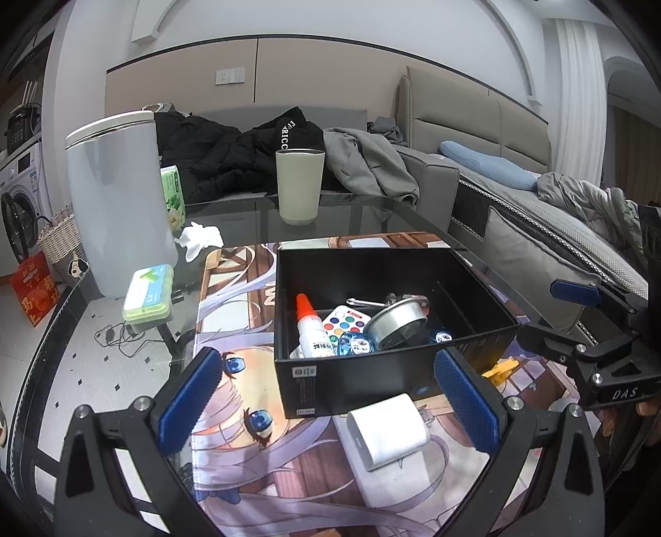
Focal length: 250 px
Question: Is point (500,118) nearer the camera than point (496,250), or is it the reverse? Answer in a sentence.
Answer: It looks like point (496,250) is nearer.

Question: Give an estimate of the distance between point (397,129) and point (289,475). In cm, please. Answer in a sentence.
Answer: It's about 154.1 cm.

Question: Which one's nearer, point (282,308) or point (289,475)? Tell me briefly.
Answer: Point (289,475), I think.

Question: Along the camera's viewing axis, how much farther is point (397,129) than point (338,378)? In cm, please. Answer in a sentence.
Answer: That's about 111.7 cm.

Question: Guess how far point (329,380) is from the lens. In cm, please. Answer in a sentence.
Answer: It's about 13.3 cm away.

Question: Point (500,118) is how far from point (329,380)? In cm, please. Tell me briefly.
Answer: Straight line: 220.4 cm.

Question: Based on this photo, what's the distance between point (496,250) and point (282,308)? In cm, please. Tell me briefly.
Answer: Around 73.8 cm, point to point.

